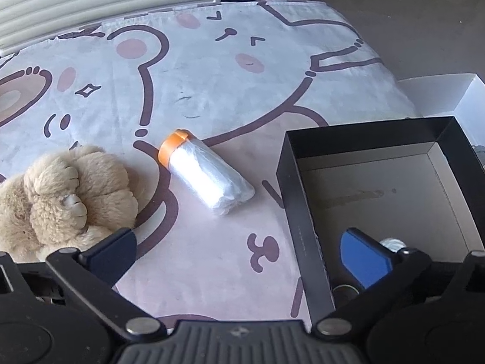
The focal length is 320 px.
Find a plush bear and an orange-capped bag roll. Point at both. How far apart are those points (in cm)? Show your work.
Plush bear: pixel (61, 200), depth ~ 23.7 cm
Orange-capped bag roll: pixel (207, 174), depth ~ 28.2 cm
Difference across the image ~ 12.0 cm
Depth difference = 28.2 - 23.7 = 4.5 cm
Total distance = sqrt(difference across the image**2 + depth difference**2) = sqrt(12.0**2 + 4.5**2) = 12.8 cm
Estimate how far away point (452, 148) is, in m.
0.30
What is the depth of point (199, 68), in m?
0.42
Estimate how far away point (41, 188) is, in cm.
23.4
